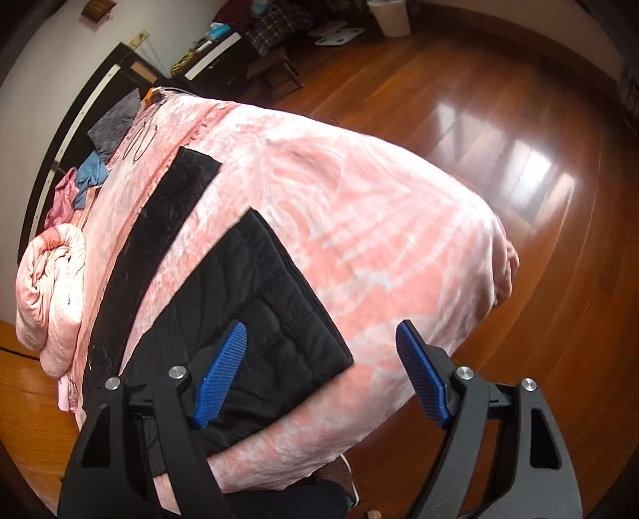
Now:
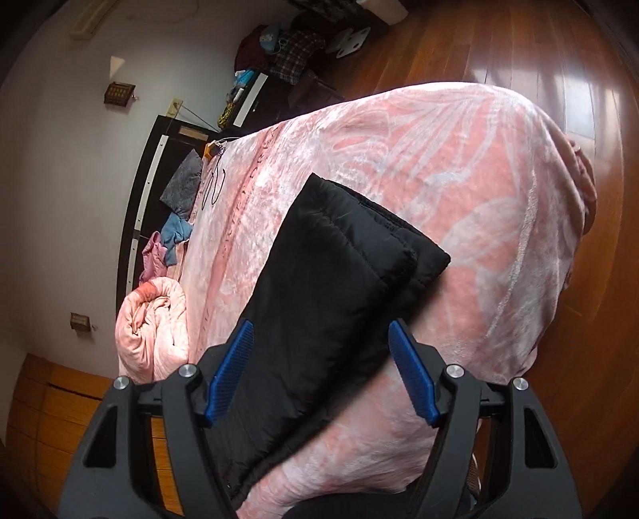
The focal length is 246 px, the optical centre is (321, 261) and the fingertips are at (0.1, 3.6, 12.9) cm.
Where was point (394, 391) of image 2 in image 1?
[287, 436]
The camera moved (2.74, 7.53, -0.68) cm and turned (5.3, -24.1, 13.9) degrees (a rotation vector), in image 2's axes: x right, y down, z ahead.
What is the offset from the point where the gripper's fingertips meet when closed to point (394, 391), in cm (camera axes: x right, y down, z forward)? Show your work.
In image 1: (287, 436)
Lens distortion: too large to triangulate
Estimated depth ≈ 16.7 cm
Right of the camera ≈ 5.8 cm
Down from the camera ≈ 10.2 cm
From the fingertips = (right, down, depth) - fingertips = (5.8, 10.2, 16.7) - (0.1, 3.6, 12.9) = (5.7, 6.6, 3.8) cm
Is that point where the fingertips would close? no
